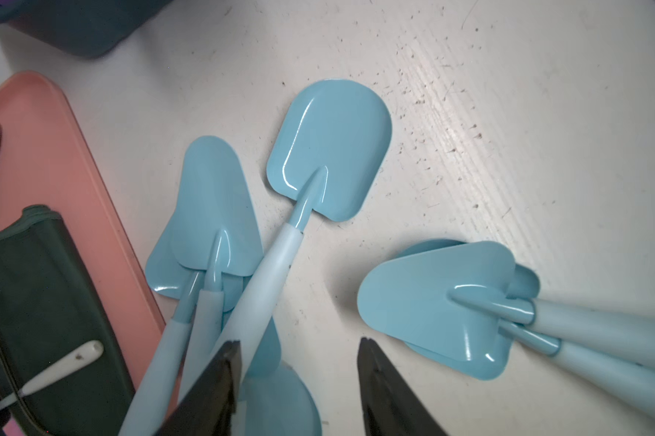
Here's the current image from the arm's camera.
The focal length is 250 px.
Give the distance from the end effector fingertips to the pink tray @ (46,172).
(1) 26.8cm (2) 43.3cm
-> (1)
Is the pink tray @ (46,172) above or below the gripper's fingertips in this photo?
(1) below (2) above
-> (2)
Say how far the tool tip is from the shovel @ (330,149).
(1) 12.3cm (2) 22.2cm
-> (1)
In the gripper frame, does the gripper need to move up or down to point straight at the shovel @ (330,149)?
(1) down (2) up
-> (2)
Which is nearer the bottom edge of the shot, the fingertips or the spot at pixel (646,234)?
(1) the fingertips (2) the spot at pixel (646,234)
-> (1)
